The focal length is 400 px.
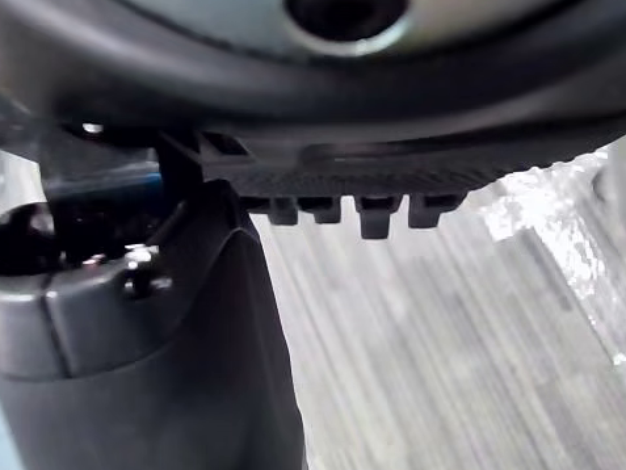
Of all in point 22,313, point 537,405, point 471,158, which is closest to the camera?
point 22,313

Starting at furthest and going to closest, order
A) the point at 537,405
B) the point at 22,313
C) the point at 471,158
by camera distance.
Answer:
1. the point at 537,405
2. the point at 471,158
3. the point at 22,313

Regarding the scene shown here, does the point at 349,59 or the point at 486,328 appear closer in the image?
the point at 349,59

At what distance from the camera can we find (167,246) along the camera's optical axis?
0.051 meters

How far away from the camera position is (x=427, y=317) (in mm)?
749

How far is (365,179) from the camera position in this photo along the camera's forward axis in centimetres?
8.1

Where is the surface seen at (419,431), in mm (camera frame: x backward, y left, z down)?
(-772, -213, 394)

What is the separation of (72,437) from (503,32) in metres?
0.071

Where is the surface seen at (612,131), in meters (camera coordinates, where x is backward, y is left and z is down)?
(-0.063, -0.046, -0.016)

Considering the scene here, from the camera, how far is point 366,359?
82.5cm

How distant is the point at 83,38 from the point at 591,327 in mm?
765

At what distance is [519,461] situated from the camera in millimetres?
675

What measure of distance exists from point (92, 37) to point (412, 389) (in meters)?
0.829

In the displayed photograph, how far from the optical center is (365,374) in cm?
83.0

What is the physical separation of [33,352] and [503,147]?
0.234 ft

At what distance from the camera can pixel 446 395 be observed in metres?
0.737

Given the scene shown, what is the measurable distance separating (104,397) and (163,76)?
0.039m

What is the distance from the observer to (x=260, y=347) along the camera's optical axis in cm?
6.5

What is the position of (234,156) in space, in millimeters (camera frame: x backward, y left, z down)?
(-70, 14, -13)

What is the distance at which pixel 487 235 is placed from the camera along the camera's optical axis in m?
0.698

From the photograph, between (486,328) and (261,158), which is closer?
(261,158)

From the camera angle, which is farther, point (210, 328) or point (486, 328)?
point (486, 328)

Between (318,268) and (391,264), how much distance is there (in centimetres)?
17.1
